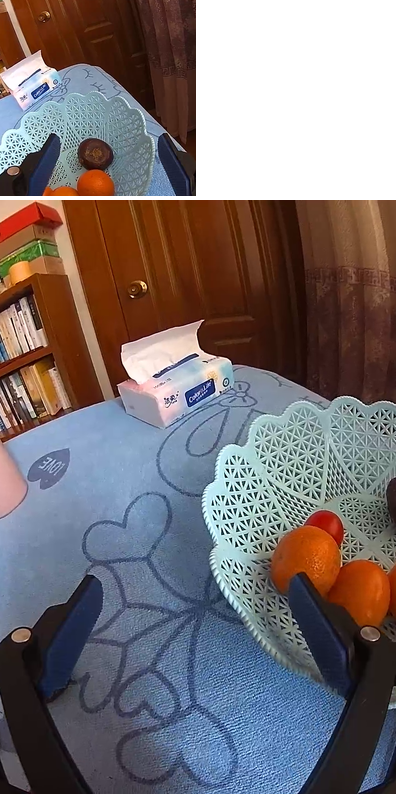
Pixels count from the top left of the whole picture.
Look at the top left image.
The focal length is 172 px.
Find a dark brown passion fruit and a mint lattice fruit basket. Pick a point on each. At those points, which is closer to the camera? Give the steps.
Dark brown passion fruit: at (95, 153), depth: about 18.9 cm
Mint lattice fruit basket: at (81, 113), depth: about 25.1 cm
Compare the depths: 18.9 < 25.1
Closer to the camera: dark brown passion fruit
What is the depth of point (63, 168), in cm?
21.0
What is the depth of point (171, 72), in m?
0.773
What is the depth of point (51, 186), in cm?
18.9
